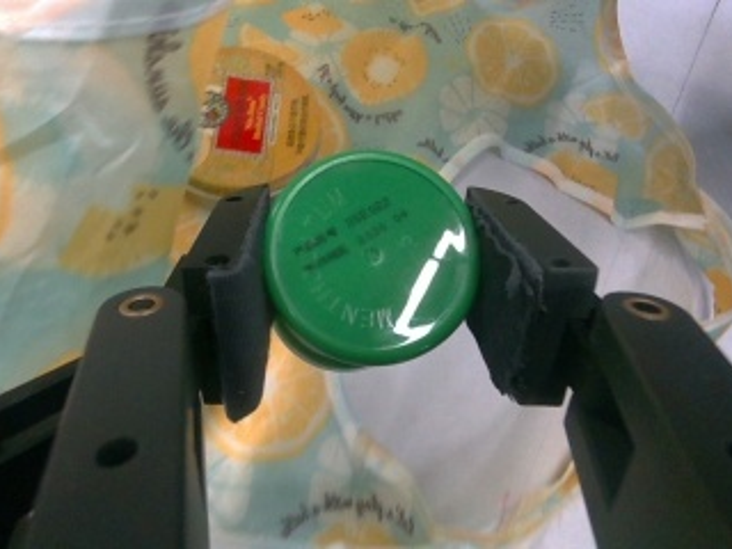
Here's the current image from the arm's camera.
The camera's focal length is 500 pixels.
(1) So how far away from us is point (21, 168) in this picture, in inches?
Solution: About 3.6 inches from the camera.
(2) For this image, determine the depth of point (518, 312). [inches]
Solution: Maybe 3.2 inches.
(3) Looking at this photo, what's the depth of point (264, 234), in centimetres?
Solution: 8.4 centimetres or so.
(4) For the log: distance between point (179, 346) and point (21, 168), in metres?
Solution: Close to 0.060 metres.
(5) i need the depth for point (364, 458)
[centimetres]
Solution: About 17.9 centimetres.
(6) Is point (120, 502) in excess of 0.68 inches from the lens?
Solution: yes
